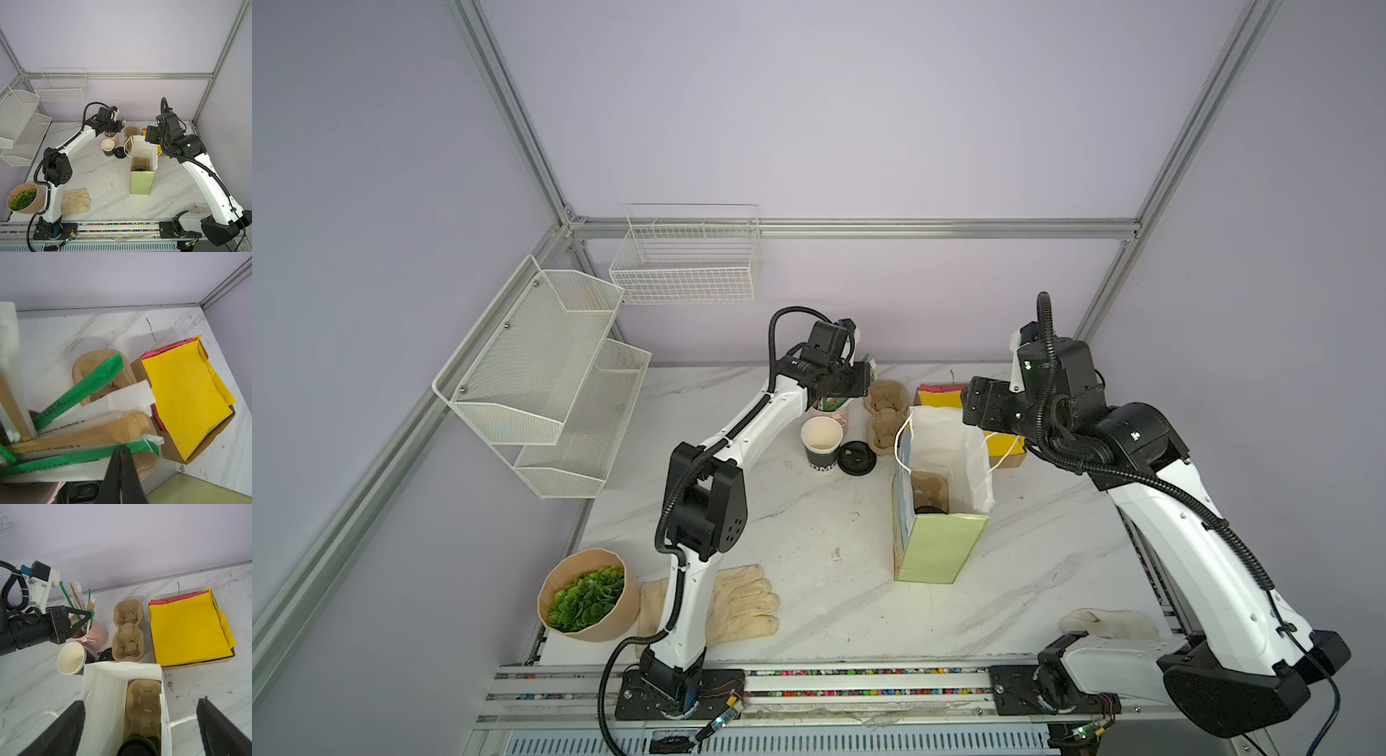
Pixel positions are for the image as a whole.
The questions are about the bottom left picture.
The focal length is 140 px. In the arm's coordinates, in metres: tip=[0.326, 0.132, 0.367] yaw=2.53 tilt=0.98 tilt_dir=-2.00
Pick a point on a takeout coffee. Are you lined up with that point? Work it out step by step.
Takeout coffee: pixel (136, 746)
Spot straight below the gripper: (169, 706)
Offset right in the picture ~ -0.062 m
Offset up in the picture ~ -0.064 m
Picture right, in the arm's axes = (cos(yaw), sin(yaw)) = (cos(2.53), sin(2.53)) = (-0.819, 0.574)
Picture up, in the arm's axes = (-sin(yaw), cos(yaw)) = (-0.574, -0.819)
Move = offset right * picture right + offset up * picture up = -0.062 * (-0.819, 0.574) + (-0.064) * (-0.574, -0.819) = (0.088, 0.017) m
Target = tip + move = (0.326, 0.132) + (0.088, 0.017) = (0.414, 0.149) m
Distance to move = sqrt(0.088**2 + 0.017**2) = 0.090 m
Lined up (within 0.02 m)? 0.090 >= 0.02, so no
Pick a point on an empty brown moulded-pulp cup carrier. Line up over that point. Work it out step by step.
Empty brown moulded-pulp cup carrier: pixel (128, 630)
Spot straight below the gripper: (169, 706)
Offset right in the picture ~ -0.108 m
Offset up in the picture ~ 0.205 m
Picture right, in the arm's axes = (cos(yaw), sin(yaw)) = (cos(2.53), sin(2.53)) = (-0.819, 0.574)
Picture up, in the arm's axes = (-sin(yaw), cos(yaw)) = (-0.574, -0.819)
Move = offset right * picture right + offset up * picture up = -0.108 * (-0.819, 0.574) + 0.205 * (-0.574, -0.819) = (-0.029, -0.230) m
Target = tip + move = (0.326, 0.132) + (-0.029, -0.230) = (0.297, -0.098) m
Distance to move = sqrt((-0.029)**2 + (-0.230)**2) = 0.232 m
Lined up to begin with (within 0.02 m)? 0.232 >= 0.02, so no
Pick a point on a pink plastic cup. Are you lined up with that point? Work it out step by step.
Pink plastic cup: pixel (97, 634)
Spot straight below the gripper: (169, 706)
Offset right in the picture ~ -0.209 m
Offset up in the picture ~ 0.193 m
Picture right, in the arm's axes = (cos(yaw), sin(yaw)) = (cos(2.53), sin(2.53)) = (-0.819, 0.574)
Picture up, in the arm's axes = (-sin(yaw), cos(yaw)) = (-0.574, -0.819)
Move = offset right * picture right + offset up * picture up = -0.209 * (-0.819, 0.574) + 0.193 * (-0.574, -0.819) = (0.060, -0.278) m
Target = tip + move = (0.326, 0.132) + (0.060, -0.278) = (0.386, -0.146) m
Distance to move = sqrt(0.060**2 + (-0.278)**2) = 0.284 m
Lined up (within 0.02 m)? 0.284 >= 0.02, so no
